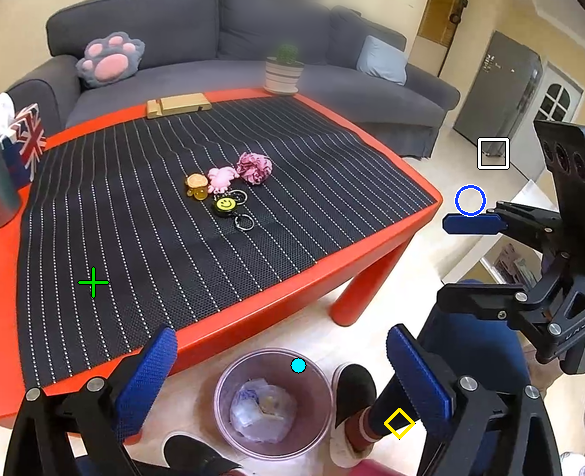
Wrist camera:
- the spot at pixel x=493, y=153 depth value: 264.8 centimetres
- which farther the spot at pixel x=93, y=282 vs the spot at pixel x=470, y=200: the spot at pixel x=470, y=200
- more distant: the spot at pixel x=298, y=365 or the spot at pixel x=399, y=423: the spot at pixel x=298, y=365
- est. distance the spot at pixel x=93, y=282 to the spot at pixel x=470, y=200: 196.0 centimetres
